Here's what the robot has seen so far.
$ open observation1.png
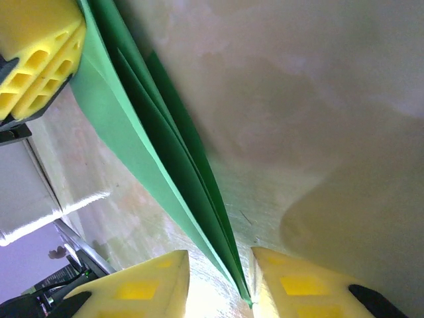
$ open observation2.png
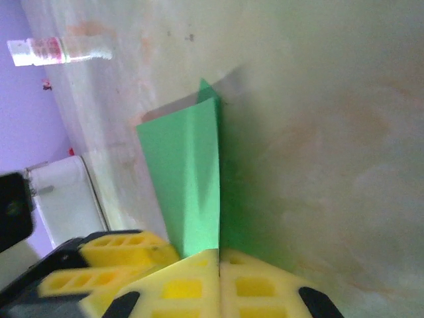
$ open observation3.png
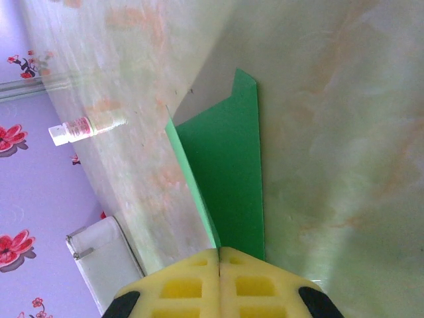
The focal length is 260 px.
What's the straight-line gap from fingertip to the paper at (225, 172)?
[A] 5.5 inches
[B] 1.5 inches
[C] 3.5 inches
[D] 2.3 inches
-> [B] 1.5 inches
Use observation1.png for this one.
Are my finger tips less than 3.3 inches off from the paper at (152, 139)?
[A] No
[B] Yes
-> [B] Yes
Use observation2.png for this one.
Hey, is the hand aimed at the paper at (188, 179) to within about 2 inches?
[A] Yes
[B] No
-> [A] Yes
